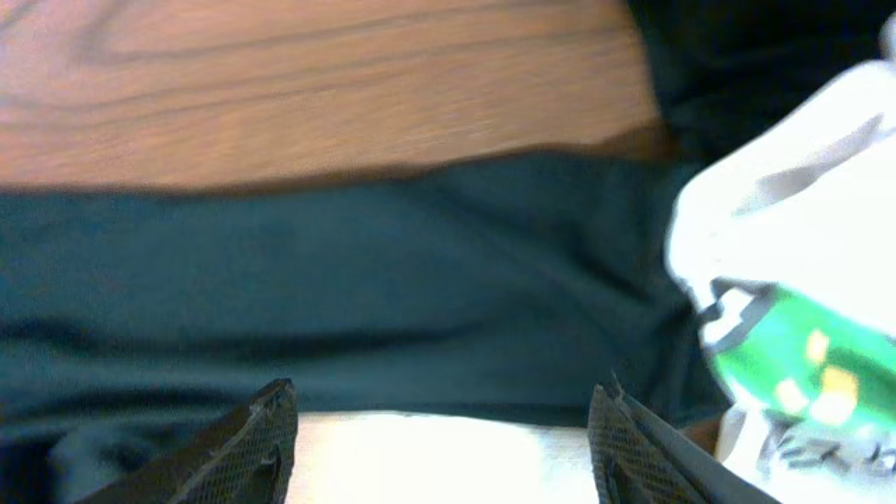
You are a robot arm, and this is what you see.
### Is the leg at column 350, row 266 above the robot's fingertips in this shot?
yes

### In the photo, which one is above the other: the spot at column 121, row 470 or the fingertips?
the fingertips

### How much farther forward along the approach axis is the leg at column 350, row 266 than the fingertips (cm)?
around 15.6 cm

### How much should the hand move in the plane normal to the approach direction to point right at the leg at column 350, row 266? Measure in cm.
left: 5.3 cm and down: 4.3 cm

